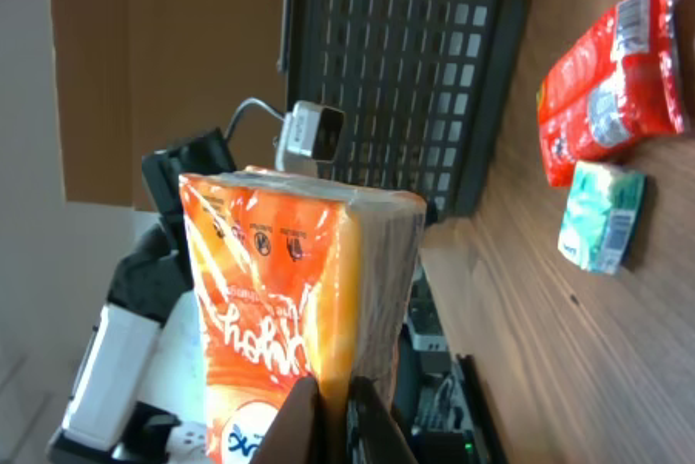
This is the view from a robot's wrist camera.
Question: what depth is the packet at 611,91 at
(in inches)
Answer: 13.0 in

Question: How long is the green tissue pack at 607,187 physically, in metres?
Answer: 0.073 m

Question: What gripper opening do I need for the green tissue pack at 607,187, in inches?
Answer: 1.8 in

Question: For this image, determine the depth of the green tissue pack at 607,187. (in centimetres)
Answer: 33.8 cm

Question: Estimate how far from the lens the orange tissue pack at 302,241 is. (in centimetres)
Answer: 9.3 cm

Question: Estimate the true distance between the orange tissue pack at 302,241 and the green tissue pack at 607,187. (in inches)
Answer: 12.3 in

